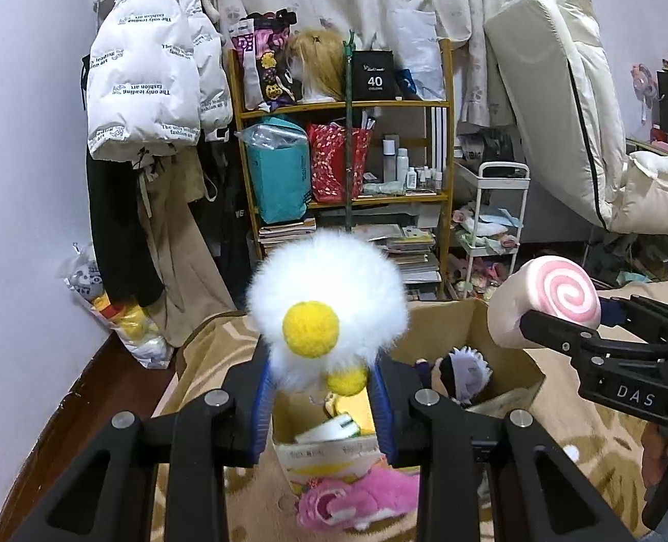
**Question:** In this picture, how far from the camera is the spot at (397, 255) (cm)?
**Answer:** about 116.1 cm

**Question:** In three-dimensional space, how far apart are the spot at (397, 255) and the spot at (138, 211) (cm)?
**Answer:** about 89.2 cm

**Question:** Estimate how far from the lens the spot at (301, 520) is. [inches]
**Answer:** about 8.1 in

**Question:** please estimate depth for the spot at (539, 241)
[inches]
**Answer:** about 54.4 in

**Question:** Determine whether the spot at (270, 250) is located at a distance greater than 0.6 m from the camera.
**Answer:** yes

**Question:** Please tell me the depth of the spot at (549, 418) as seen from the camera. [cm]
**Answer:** about 29.6 cm

